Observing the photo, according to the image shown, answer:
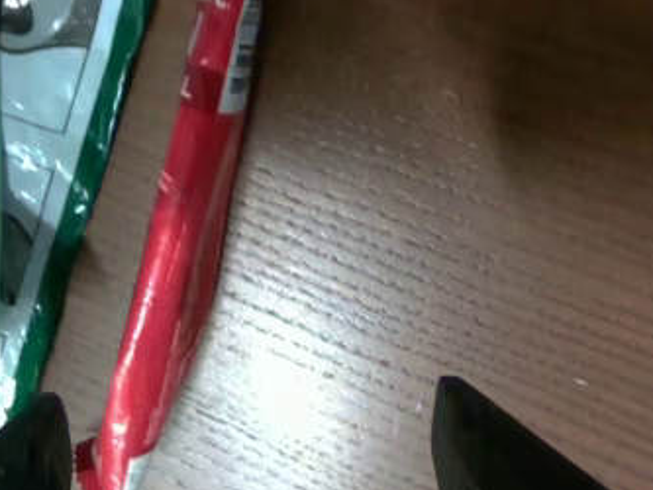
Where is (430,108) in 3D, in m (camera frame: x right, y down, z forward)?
(0.021, -0.028, 0.135)

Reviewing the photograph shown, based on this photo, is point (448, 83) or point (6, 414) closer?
point (448, 83)

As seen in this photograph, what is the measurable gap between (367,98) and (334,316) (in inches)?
2.05

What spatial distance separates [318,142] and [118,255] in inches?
2.35

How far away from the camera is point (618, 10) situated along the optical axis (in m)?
0.124

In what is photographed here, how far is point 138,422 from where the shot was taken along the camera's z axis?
0.455ft

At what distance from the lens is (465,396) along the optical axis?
8.6 cm

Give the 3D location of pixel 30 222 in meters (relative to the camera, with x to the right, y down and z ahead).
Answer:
(-0.072, -0.005, 0.146)

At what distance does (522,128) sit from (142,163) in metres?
0.085

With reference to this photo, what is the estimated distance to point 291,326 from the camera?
0.157m

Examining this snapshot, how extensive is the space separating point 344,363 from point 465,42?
0.079 meters

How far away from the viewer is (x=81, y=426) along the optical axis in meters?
0.179

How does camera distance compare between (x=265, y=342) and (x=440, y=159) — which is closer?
(x=440, y=159)

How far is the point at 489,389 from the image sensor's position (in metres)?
0.156

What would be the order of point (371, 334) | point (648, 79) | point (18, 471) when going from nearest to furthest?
point (18, 471)
point (648, 79)
point (371, 334)

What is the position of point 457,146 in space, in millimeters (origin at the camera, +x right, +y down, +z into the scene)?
(27, -21, 137)

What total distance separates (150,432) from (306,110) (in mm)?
80

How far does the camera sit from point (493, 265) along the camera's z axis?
5.70 inches

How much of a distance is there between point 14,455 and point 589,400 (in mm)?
124

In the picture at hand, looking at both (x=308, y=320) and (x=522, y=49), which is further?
(x=308, y=320)

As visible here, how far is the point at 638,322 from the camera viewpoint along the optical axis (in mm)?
145

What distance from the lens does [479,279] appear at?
146 mm

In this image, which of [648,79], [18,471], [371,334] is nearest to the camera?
[18,471]
